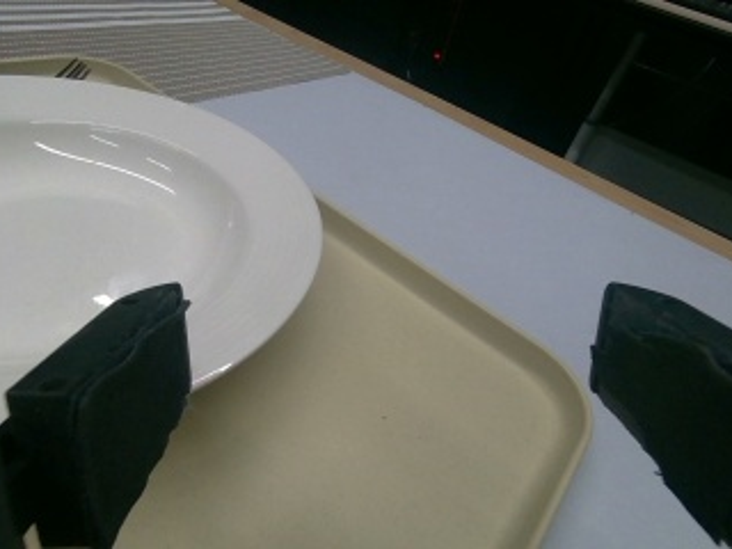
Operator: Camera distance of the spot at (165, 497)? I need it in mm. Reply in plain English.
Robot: Along the camera's viewing axis, the spot at (165, 497) is 143 mm out.
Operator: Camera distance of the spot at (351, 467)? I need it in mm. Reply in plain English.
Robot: Along the camera's viewing axis, the spot at (351, 467) is 166 mm out.
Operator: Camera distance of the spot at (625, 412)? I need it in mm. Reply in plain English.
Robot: Along the camera's viewing axis, the spot at (625, 412) is 83 mm out.
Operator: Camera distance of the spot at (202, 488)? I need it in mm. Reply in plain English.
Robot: Along the camera's viewing axis, the spot at (202, 488) is 147 mm out.
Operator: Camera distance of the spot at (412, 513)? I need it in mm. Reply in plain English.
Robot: Along the camera's viewing axis, the spot at (412, 513) is 159 mm out.
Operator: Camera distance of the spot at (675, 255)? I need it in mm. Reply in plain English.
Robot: Along the camera's viewing axis, the spot at (675, 255) is 353 mm out.
